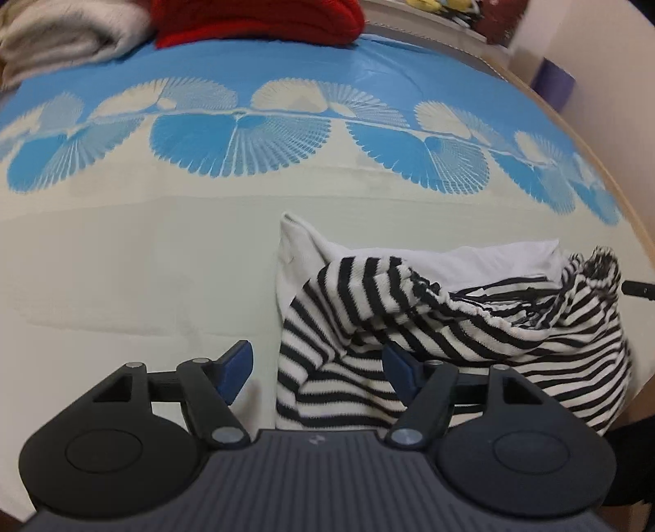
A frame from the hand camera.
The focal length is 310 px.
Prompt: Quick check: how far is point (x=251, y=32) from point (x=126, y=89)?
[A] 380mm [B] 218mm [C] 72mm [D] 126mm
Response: A

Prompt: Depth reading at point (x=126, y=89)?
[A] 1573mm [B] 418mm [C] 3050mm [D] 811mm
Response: B

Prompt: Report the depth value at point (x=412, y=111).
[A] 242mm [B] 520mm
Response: B

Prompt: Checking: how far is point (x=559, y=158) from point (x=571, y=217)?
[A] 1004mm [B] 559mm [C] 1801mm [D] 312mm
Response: D

